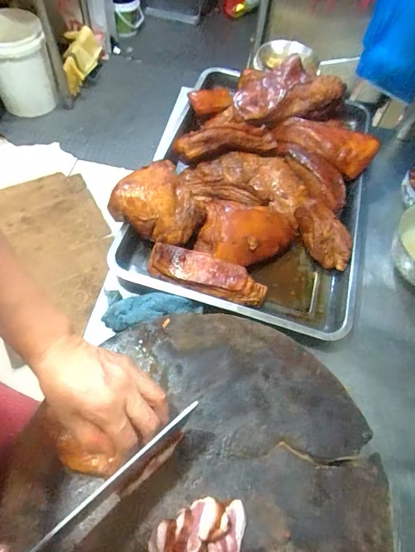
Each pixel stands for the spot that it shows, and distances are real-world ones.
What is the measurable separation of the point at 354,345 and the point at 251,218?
26.2cm

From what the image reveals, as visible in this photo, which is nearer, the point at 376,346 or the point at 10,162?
the point at 376,346

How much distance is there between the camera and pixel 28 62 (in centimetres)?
173.7

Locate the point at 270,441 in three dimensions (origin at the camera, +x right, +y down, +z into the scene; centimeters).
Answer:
(7.6, 19.9, 45.2)

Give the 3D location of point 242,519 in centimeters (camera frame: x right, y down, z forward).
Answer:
(3.7, 26.0, 40.2)

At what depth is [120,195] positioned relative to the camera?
2.020 feet

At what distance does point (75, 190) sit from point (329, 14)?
1.549 meters

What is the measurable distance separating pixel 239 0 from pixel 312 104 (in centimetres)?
195.0

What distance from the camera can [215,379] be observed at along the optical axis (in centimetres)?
48.3

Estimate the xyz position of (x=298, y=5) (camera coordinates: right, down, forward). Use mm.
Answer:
(516, -1536, 2133)

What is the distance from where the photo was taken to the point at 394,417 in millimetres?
547

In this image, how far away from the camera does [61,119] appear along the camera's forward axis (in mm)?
1923

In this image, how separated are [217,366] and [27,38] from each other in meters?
1.839

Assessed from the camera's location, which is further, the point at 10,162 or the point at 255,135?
the point at 10,162

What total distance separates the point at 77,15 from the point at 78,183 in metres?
0.941

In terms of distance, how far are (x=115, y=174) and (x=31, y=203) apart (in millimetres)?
384

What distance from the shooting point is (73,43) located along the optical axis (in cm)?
188.6

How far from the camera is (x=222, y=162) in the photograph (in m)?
0.719

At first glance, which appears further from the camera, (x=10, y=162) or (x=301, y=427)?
(x=10, y=162)

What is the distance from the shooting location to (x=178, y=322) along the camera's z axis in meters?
0.516

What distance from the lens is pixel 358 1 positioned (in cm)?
166.5

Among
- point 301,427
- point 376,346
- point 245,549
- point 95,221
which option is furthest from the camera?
point 95,221

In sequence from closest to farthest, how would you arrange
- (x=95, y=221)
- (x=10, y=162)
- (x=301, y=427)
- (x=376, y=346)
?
(x=301, y=427), (x=376, y=346), (x=95, y=221), (x=10, y=162)
